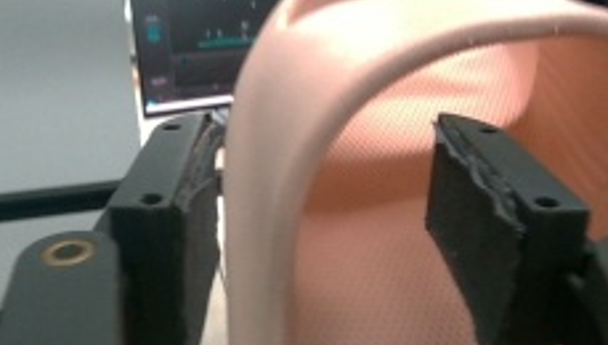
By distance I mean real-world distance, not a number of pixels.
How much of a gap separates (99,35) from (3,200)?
24.25 inches

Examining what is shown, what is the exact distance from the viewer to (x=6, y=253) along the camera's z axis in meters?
1.47

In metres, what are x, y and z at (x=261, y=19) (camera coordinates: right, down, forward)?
(-0.114, -0.405, 1.530)

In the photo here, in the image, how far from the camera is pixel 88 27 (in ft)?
4.49

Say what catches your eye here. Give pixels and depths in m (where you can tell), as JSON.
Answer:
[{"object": "pink slipper", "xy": [383, 279]}, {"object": "lit monitor", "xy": [208, 38], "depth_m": 1.477}]

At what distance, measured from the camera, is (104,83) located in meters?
1.42

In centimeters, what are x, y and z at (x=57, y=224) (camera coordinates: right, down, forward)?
(-64.3, 13.5, 147.7)

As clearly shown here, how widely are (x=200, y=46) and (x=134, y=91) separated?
0.670ft

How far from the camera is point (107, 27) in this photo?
4.536 ft

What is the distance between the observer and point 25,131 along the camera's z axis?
4.580ft

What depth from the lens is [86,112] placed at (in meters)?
1.43

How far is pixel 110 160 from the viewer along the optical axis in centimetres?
148.1

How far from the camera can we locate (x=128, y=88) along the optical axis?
144.2cm
